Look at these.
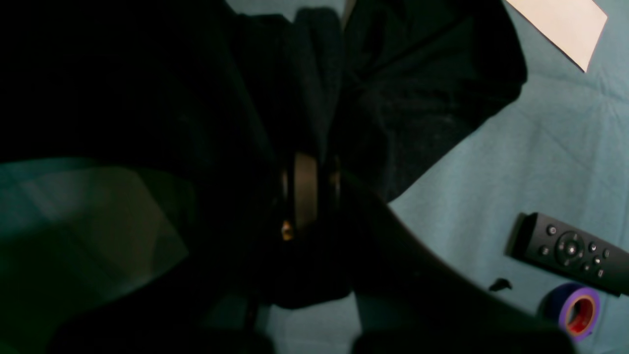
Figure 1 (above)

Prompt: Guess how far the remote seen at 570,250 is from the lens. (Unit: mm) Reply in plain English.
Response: The range from the camera to the remote seen at 570,250 is 227 millimetres.

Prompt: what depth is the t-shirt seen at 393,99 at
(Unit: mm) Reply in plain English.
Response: The scene depth at the t-shirt seen at 393,99 is 196 millimetres.

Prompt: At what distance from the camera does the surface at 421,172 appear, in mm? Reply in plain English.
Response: The estimated depth of the surface at 421,172 from the camera is 222 millimetres.

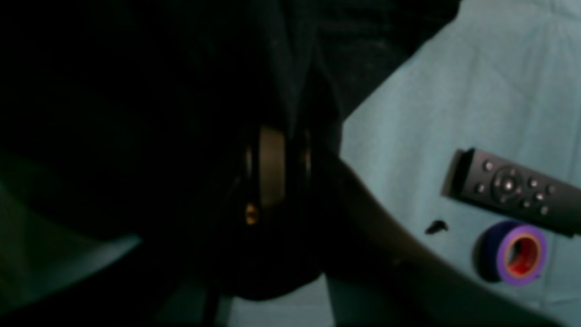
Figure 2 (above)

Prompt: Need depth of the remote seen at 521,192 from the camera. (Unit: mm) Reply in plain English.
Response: From the viewpoint of this photo, the remote seen at 521,192 is 253 millimetres away.

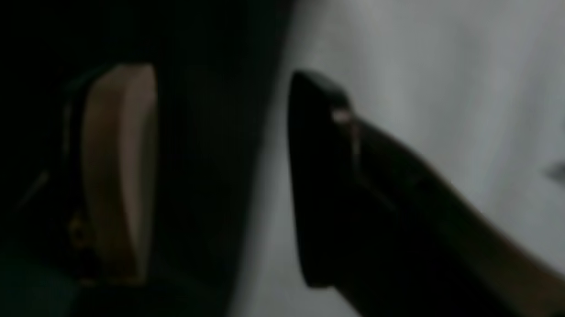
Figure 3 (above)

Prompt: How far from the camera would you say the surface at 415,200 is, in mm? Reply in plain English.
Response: Seen from the camera, the surface at 415,200 lies at a depth of 76 millimetres.

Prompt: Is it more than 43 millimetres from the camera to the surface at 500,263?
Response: Yep.

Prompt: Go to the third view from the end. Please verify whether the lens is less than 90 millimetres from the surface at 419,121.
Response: Nope.

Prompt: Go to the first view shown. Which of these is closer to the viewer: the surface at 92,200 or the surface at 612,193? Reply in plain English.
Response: Out of the surface at 92,200 and the surface at 612,193, closest to the camera is the surface at 92,200.

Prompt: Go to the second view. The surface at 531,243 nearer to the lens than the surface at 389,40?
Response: Nope.

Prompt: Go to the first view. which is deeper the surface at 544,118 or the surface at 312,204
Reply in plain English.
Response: Between the surface at 544,118 and the surface at 312,204, the greater distance from the camera belongs to the surface at 544,118.

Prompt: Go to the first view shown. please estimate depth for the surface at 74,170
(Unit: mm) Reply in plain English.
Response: Looking through the camera, the surface at 74,170 is about 169 millimetres away.

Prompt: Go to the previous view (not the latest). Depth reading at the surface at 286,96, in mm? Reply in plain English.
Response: The depth of the surface at 286,96 is 107 millimetres.

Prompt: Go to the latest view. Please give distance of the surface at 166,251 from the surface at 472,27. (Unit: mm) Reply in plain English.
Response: Going straight from the surface at 166,251 to the surface at 472,27 covers 207 millimetres.

